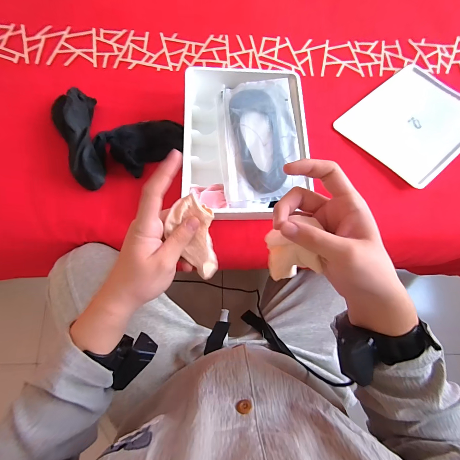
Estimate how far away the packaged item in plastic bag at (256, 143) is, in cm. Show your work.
Endpoints: (251, 82), (267, 207)
Actual size ≈ 21.8 cm
Apparent size = √((267 − 251)² + (207 − 82)²) = 126 px
Focal length ≈ 260 px
Distance = focal length × actual size / apparent size = 260 × 21.8 / 126 = 45.0 cm
